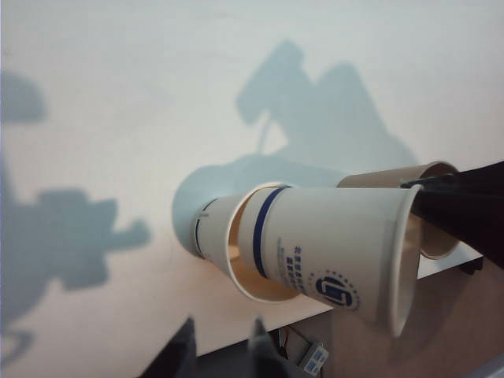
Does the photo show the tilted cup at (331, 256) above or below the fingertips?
Above.
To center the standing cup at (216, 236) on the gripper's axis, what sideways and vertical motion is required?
Left 0.7 inches and down 2.1 inches.
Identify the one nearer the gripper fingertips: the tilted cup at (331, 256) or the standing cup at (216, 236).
The tilted cup.
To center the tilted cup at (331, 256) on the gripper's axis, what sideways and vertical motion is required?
Right 1.6 inches and down 0.9 inches.
